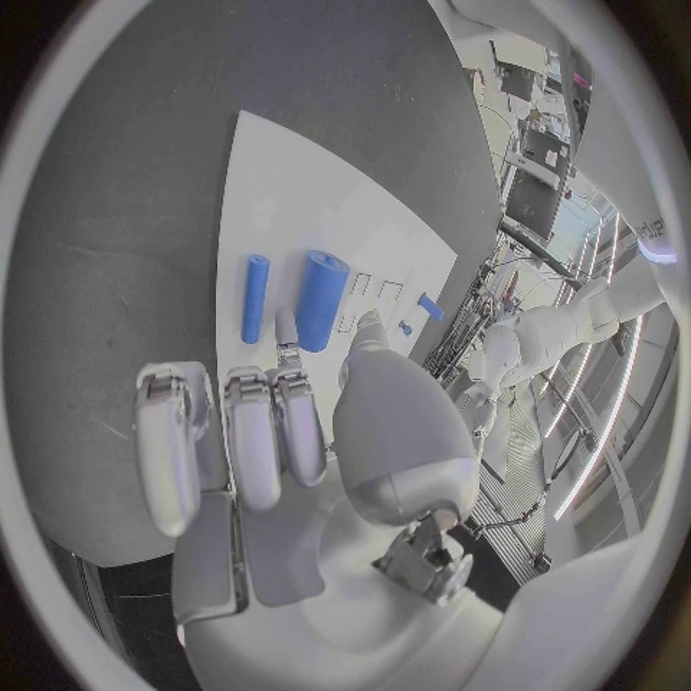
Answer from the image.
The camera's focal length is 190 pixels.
What is the depth value of the spot at pixel (305, 172) (inches)? A rough figure will do. Don't use digits. Four inches
Tell me which of the spot at pixel (470, 199) and the spot at pixel (446, 303) sits nearer to the lens. The spot at pixel (470, 199)
Distance from camera to the spot at pixel (471, 272): does it exceed 25 inches? No
Checking: how far is the spot at pixel (305, 172) from the spot at pixel (360, 291) (inches)? A rough figure will do. Don't use digits. Four inches
the camera and the spot at pixel (360, 291) more than 10 inches apart? No
The spot at pixel (236, 238) and the spot at pixel (287, 301): which of them is farther from the lens? The spot at pixel (287, 301)
